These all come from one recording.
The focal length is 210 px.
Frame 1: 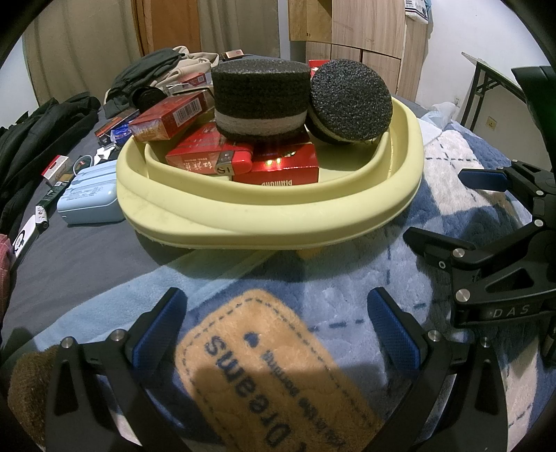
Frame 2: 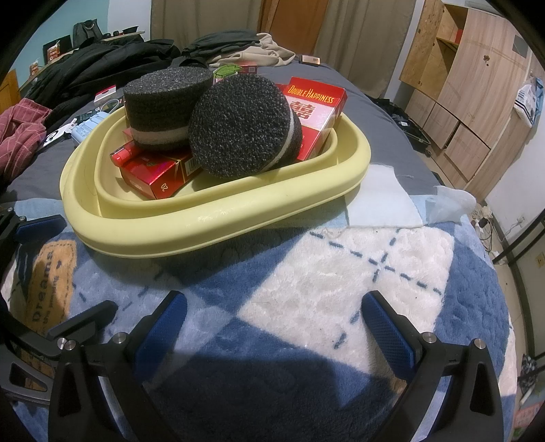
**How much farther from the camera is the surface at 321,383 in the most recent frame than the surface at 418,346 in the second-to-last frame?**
24 millimeters

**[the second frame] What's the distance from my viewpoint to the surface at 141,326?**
68 millimeters

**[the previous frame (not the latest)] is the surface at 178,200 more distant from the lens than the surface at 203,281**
no

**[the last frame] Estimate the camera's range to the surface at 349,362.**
94 millimeters

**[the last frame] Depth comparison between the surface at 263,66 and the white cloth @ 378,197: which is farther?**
the surface at 263,66

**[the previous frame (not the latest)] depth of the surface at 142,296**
114 millimeters

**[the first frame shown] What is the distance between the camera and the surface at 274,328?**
105 millimeters

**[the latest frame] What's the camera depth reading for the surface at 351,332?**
106 millimeters

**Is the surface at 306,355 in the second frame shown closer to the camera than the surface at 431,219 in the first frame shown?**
yes

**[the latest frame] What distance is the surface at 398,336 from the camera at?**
69 millimeters

